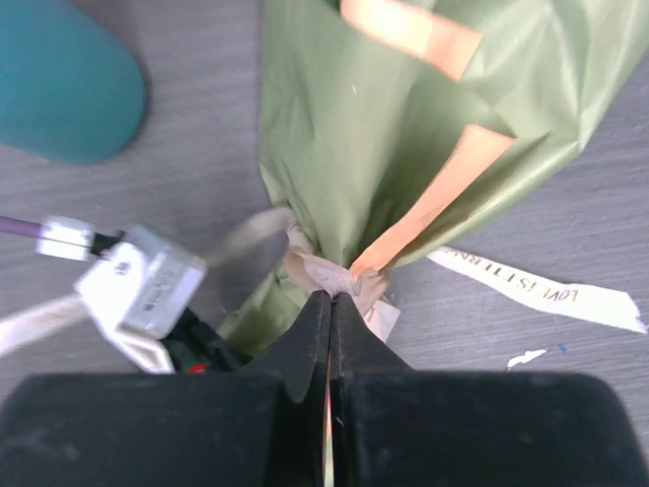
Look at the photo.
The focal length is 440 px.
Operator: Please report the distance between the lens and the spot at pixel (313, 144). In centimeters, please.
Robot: 23.5
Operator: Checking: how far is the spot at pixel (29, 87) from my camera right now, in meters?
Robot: 0.223
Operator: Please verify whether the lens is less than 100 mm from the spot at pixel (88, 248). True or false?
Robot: false
